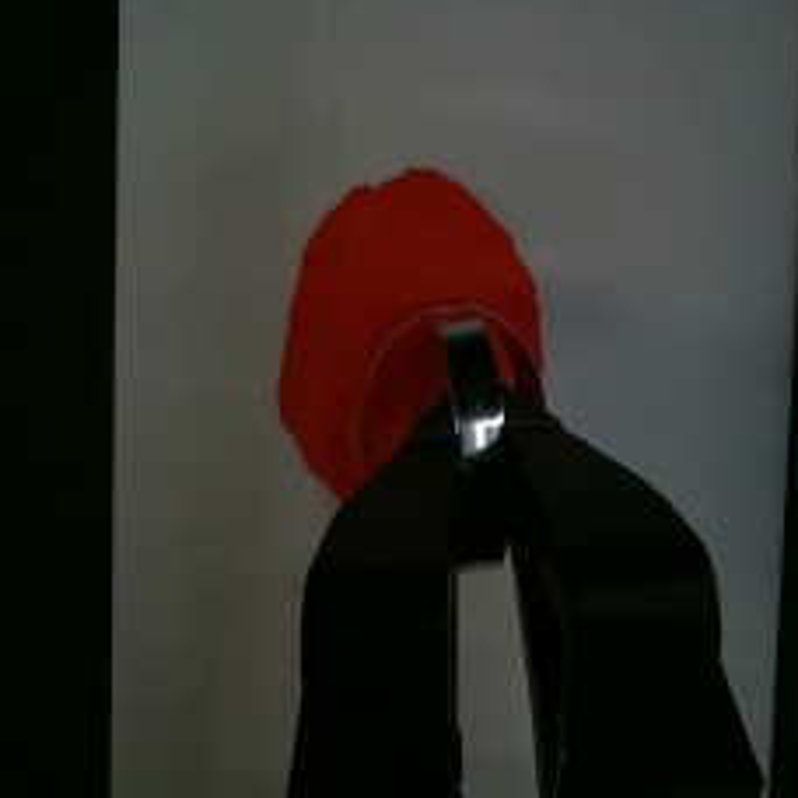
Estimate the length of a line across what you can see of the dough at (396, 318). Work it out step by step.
Real size ≈ 10.2 cm
Endpoints: (281, 381), (517, 252)
Size in the image = √((517 - 281)² + (381 - 252)²) = 269 px
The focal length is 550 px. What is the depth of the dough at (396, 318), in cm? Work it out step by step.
Distance from the camera = focal length × real size / size in the image = 550 × 10.2 / 269 = 20.9 cm
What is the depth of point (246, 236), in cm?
22.0
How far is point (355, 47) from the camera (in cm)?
22.0
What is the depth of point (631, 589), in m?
0.071
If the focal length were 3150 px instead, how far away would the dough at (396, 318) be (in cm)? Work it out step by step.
Distance from the camera = focal length × real size / size in the image = 3150 × 10.2 / 269 = 119.4 cm
